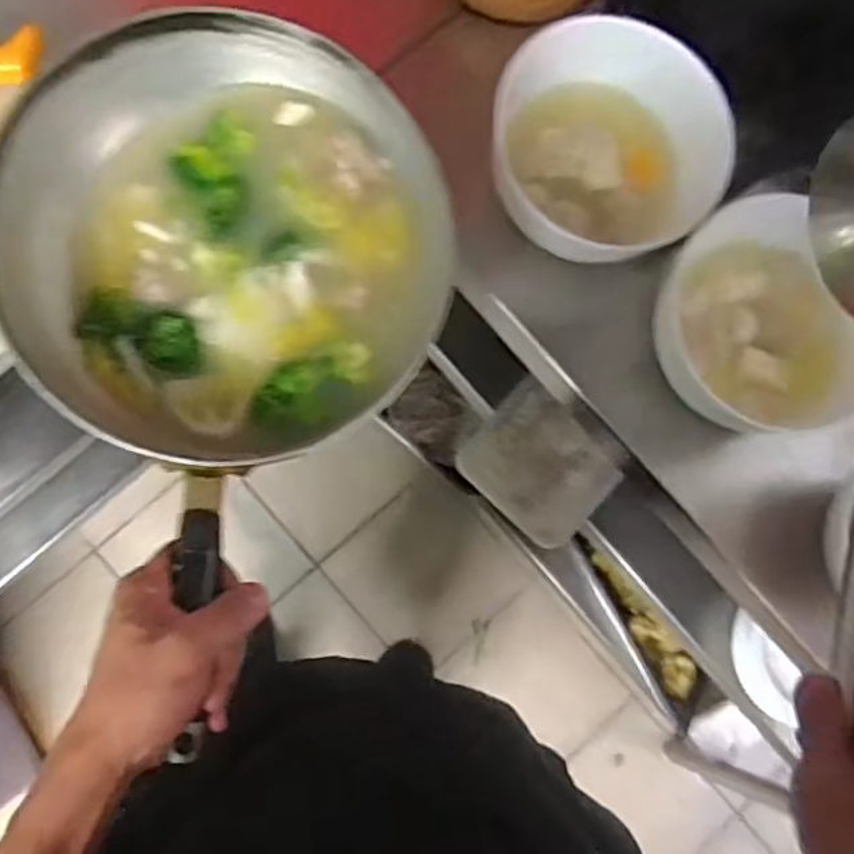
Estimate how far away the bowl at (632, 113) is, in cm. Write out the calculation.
Edges: (611, 14), (611, 264)
Physical size ≈ 19.8 cm
Size in the image = 264 - 14 = 250 px
Focal length ≈ 750 px
Depth = focal length * physical size / size in the image = 750 * 19.8 / 250 = 59.4 cm
